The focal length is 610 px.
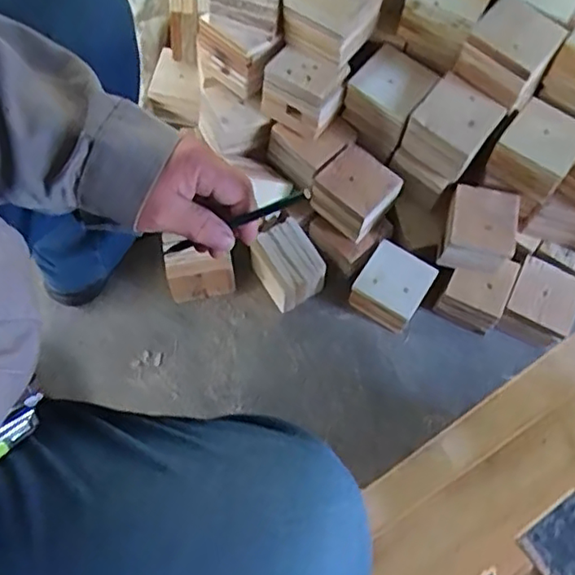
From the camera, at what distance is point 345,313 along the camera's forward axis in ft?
3.02

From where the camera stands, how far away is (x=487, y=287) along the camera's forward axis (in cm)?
86.2

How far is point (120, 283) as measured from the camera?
0.92 m

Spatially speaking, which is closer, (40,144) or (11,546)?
(11,546)

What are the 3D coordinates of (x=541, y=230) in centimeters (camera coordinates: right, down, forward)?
(37.5, -8.5, 89.5)

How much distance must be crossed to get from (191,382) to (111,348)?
0.13 metres

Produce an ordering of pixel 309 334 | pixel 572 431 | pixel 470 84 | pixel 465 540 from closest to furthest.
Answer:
pixel 465 540, pixel 572 431, pixel 470 84, pixel 309 334

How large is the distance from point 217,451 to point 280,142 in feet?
1.86

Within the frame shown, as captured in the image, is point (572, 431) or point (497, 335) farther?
point (497, 335)

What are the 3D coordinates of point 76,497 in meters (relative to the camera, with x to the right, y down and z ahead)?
(-0.127, 0.126, 0.367)

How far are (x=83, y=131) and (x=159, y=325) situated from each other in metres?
0.50

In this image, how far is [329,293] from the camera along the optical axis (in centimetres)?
93.0

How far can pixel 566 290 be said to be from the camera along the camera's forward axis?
0.89m

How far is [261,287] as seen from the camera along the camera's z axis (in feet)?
3.04

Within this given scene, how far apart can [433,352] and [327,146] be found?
1.129 ft

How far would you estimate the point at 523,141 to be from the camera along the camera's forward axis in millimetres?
821

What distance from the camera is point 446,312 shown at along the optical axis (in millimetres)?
906

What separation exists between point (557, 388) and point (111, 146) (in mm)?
510

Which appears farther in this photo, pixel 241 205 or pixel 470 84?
pixel 470 84

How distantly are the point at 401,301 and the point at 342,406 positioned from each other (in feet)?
0.55

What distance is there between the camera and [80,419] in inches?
16.57

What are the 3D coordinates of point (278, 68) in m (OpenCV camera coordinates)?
(-0.012, -0.286, 0.792)

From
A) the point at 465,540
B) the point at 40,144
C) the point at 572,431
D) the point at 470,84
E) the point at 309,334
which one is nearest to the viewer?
the point at 40,144
